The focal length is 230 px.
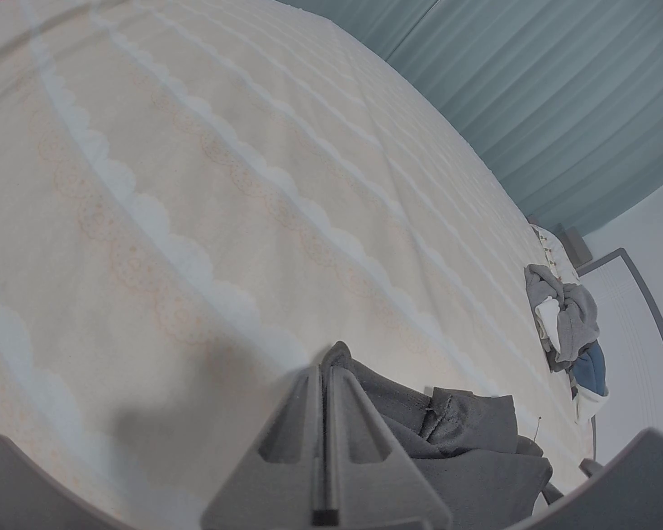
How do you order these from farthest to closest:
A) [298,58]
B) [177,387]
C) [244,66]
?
1. [298,58]
2. [244,66]
3. [177,387]

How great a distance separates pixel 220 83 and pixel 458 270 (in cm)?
28.7

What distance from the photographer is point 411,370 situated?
0.135 metres

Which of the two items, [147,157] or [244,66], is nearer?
[147,157]

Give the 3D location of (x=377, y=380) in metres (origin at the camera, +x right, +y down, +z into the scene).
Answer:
(0.023, 0.057, 0.109)

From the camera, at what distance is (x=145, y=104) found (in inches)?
4.07

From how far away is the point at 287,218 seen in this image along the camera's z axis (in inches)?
5.18

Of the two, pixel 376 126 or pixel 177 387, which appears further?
pixel 376 126

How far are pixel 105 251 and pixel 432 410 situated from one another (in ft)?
0.593

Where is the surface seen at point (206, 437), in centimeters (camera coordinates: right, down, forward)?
(-4.4, 6.3, 6.7)

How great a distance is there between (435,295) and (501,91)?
4.772 ft

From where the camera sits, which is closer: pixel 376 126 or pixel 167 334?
pixel 167 334

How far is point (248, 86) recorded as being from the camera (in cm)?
16.9

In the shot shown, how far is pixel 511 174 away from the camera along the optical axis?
1159 mm

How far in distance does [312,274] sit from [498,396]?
221 mm

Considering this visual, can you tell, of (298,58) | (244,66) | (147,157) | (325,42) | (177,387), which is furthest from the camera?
(325,42)

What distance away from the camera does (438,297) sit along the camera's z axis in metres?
0.186

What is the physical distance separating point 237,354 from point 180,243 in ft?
0.178

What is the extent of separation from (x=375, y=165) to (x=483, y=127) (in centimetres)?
137.0

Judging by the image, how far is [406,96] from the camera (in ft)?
1.886

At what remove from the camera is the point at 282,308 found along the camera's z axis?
0.108 metres

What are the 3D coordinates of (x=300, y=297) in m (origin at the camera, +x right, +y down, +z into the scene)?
(-0.015, 0.016, 0.115)

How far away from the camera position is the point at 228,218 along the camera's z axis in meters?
0.110
